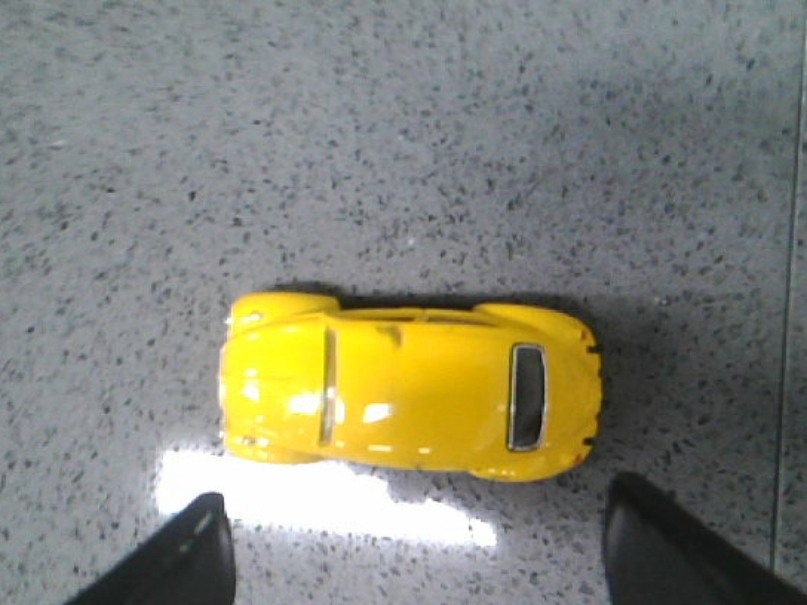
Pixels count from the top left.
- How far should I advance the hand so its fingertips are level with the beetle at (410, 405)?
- 0.066 m
